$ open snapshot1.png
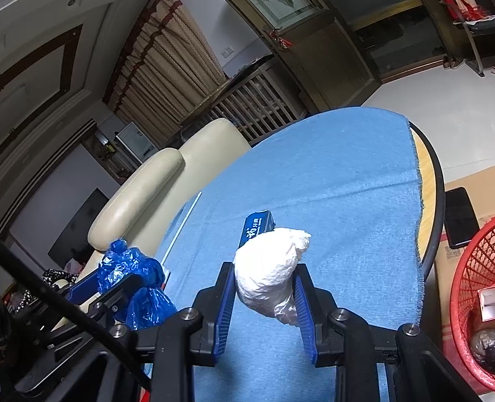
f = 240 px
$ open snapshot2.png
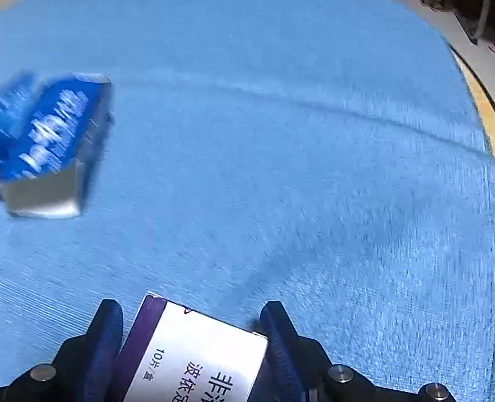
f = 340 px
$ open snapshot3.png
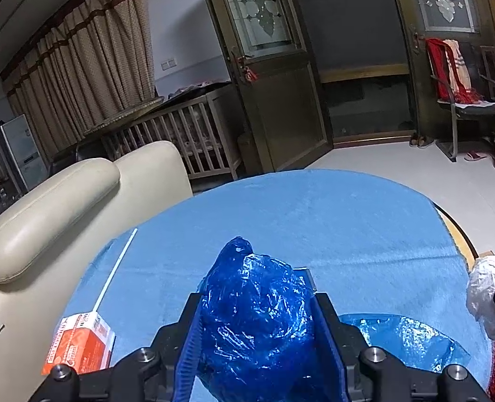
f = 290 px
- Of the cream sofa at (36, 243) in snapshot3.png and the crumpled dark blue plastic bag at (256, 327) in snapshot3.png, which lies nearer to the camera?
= crumpled dark blue plastic bag
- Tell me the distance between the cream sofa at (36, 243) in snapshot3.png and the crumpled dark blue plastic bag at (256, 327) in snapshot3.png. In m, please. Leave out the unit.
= 0.65
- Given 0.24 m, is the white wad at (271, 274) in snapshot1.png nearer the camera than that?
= yes
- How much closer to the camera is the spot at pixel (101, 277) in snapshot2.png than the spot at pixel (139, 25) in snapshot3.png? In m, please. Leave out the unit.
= 2.23
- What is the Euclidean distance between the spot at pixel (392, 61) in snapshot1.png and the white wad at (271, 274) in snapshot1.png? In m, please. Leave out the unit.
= 2.78
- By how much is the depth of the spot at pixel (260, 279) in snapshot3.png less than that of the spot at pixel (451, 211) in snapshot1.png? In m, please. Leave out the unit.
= 0.23
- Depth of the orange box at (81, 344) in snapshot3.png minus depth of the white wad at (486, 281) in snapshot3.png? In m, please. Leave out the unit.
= 0.22
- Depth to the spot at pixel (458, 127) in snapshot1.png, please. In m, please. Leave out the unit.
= 0.92
